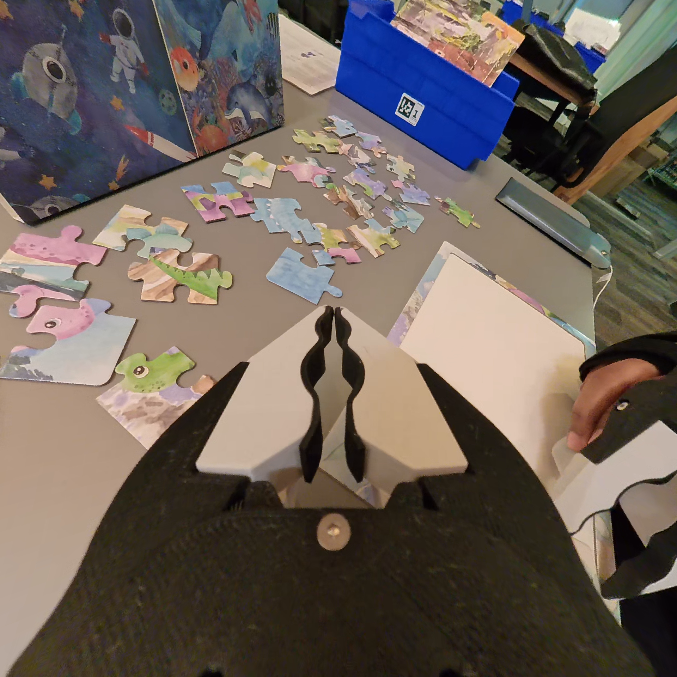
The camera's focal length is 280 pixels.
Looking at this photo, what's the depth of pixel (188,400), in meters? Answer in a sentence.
Pixel (188,400) sits 0.162 meters from the camera.
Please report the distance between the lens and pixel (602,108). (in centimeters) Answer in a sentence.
Relative to the camera, pixel (602,108) sits at a depth of 160.2 centimeters.
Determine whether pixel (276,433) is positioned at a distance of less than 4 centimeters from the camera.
No
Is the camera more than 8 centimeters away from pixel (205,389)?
Yes
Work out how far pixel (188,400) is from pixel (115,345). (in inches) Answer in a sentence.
The estimated distance from pixel (115,345) to pixel (188,400) is 2.1 inches.
